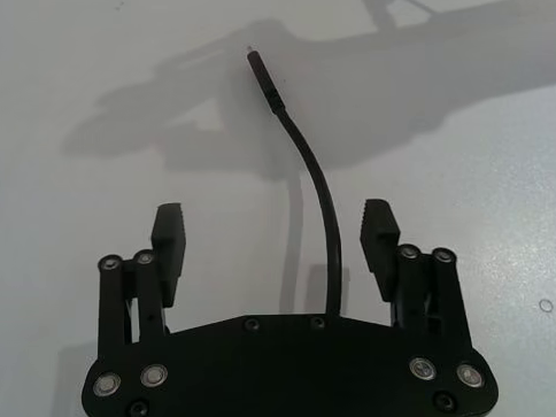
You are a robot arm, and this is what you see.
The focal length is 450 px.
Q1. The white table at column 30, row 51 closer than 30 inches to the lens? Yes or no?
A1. Yes

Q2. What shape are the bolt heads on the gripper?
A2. Round

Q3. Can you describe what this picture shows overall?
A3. A black two-fingered gripper is seen from above, with its jaws open over a pale, mostly bare surface. A thin, dark, cable-like piece with a slim tip extends up between the jaws. Large soft shadows fall across the surface behind it.

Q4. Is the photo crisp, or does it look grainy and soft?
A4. It looks somewhat soft and grainy, with muted grey tones.

